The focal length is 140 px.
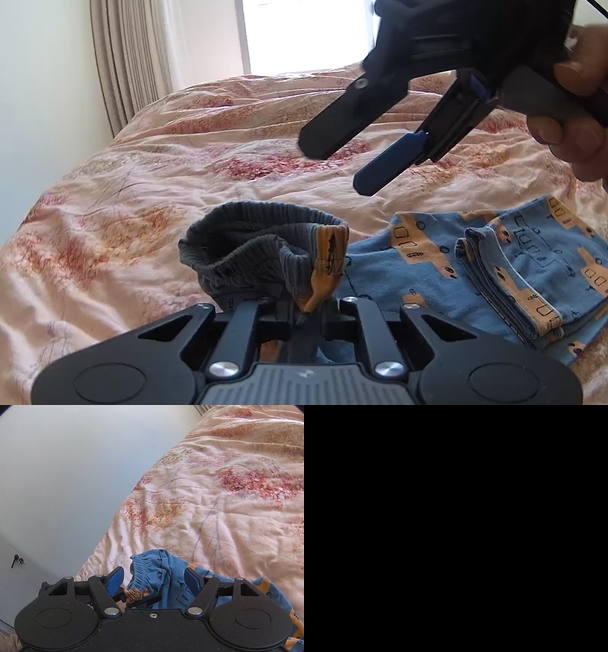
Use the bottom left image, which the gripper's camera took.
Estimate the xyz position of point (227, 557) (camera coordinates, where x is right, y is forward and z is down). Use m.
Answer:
(0.126, 0.218, 0.036)

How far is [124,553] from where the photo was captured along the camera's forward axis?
0.387m

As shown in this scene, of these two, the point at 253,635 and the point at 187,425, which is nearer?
the point at 253,635

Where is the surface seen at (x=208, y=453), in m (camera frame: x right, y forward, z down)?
(0.202, 0.430, -0.303)

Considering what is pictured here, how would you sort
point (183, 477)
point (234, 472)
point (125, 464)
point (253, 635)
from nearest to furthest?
point (253, 635)
point (234, 472)
point (183, 477)
point (125, 464)

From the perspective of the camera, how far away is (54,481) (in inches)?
40.36

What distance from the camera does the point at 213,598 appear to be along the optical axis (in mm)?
65

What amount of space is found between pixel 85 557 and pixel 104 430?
1367 millimetres

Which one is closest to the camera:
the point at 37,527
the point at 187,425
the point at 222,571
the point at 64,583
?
the point at 64,583

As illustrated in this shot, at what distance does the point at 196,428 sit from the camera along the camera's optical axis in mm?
678

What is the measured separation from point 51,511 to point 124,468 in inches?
33.77

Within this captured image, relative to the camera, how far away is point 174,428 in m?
1.509

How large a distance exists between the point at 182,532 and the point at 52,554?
4.584 feet

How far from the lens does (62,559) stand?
1237 millimetres

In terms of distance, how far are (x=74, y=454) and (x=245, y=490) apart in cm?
142.7

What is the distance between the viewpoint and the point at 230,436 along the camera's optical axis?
1.336 feet

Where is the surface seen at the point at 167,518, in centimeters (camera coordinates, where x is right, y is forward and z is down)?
(3.7, 37.7, -4.7)

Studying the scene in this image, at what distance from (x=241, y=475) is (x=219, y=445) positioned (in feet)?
0.779

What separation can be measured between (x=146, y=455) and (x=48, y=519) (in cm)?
124.9

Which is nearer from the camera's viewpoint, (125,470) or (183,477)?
(183,477)

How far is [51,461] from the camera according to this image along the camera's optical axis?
94.8cm

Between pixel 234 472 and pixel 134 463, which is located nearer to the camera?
pixel 234 472

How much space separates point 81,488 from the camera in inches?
46.95
